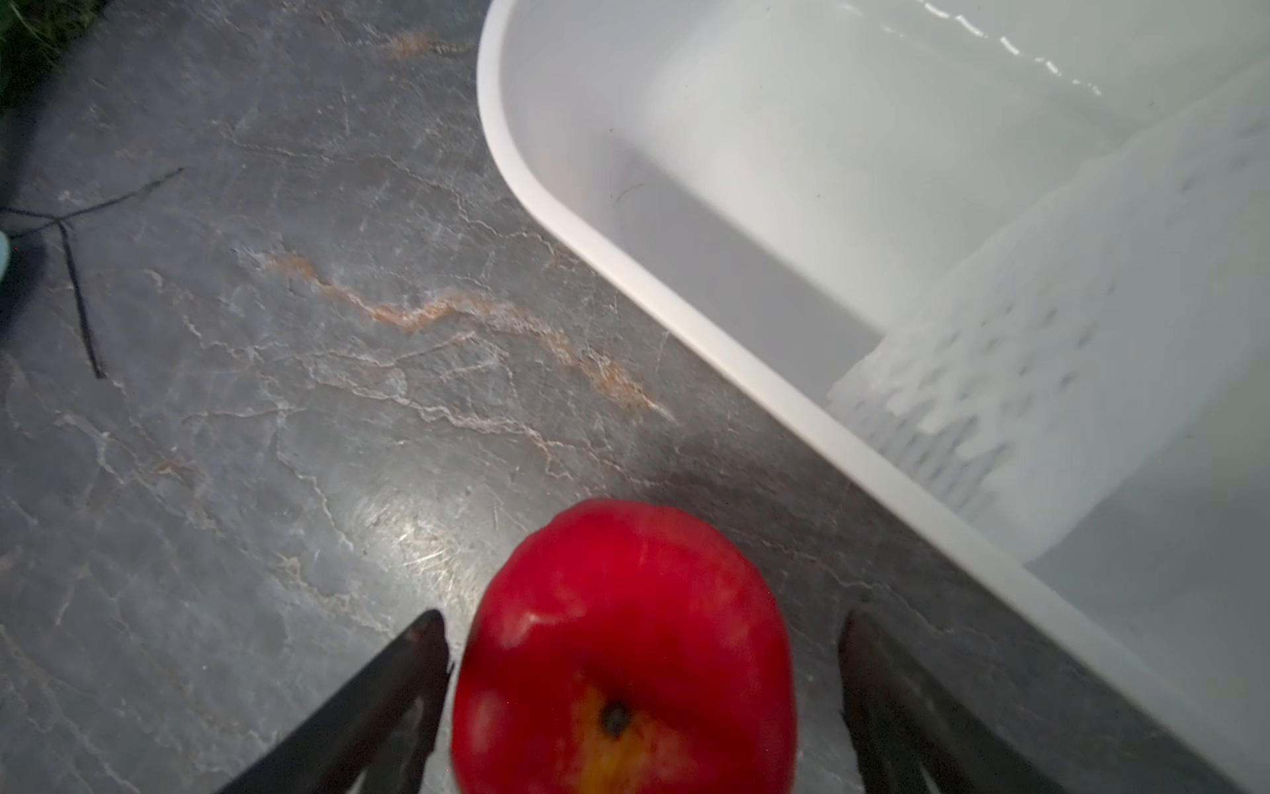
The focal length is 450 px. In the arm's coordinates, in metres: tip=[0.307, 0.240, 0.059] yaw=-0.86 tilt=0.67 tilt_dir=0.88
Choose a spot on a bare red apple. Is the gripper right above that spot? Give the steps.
Bare red apple: pixel (619, 653)
Where the gripper would land: (640, 639)
Offset right in the picture ≈ -0.002 m
Offset up in the picture ≈ 0.003 m
Picture right, in the arm's axes = (cos(yaw), sin(yaw)) = (cos(-0.86), sin(-0.86)) = (0.652, -0.758)
Picture up, in the arm's axes = (-sin(yaw), cos(yaw)) = (0.758, 0.652)
Move = offset right · picture right + offset up · picture up = -0.002 · (0.652, -0.758) + 0.003 · (0.758, 0.652) = (0.001, 0.003) m
New position = tip + move = (0.307, 0.240) + (0.001, 0.003) = (0.308, 0.243) m
Length of the move = √(0.001² + 0.003²) = 0.003 m
Lined up (within 0.02 m)? 0.003 < 0.02, so yes
